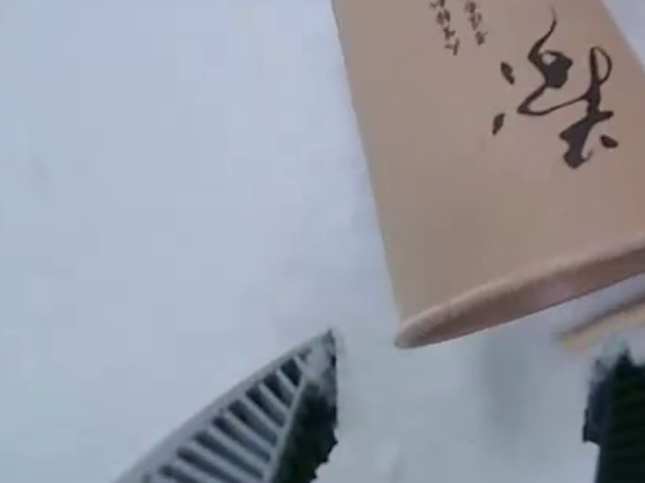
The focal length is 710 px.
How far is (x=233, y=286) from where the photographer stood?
0.772 ft

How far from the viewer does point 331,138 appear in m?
0.201

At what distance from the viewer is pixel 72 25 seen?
25.8cm

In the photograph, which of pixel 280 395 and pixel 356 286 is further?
pixel 356 286

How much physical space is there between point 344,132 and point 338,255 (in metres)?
0.036

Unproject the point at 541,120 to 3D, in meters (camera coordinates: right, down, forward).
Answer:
(0.034, -0.019, 0.107)

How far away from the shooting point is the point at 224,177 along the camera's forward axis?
229mm

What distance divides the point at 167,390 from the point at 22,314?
8.8cm

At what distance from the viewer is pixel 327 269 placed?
21.1 cm

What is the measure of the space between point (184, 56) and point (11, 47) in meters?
0.094

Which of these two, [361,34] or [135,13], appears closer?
[361,34]

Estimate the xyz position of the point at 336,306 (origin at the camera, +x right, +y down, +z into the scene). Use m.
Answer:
(0.004, 0.020, 0.212)

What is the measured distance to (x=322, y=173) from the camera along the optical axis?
0.675 feet

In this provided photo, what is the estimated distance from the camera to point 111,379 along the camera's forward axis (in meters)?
0.283

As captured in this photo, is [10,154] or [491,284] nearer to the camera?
[491,284]

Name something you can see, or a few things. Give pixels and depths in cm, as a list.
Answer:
- loose paper cup (532, 107): 10.8 cm

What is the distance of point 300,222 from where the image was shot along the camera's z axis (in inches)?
8.41

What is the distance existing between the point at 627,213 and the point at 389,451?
133mm
